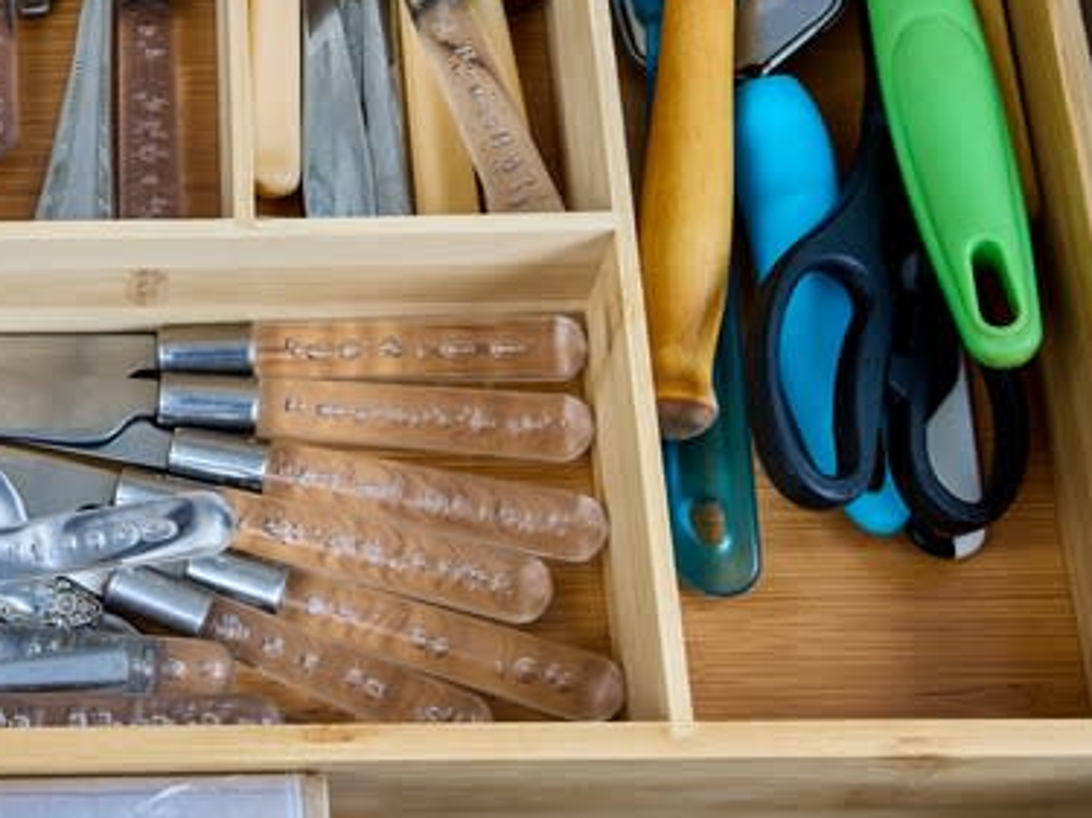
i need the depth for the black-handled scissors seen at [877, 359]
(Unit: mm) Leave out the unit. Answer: 806
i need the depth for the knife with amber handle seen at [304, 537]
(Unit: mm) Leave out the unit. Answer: 818
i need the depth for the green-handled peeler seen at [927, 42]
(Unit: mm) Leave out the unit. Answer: 828
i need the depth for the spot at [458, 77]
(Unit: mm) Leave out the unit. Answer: 847
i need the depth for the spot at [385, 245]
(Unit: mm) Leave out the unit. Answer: 812
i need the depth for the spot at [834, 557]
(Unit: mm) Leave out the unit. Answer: 825
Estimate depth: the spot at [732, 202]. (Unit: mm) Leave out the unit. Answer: 825
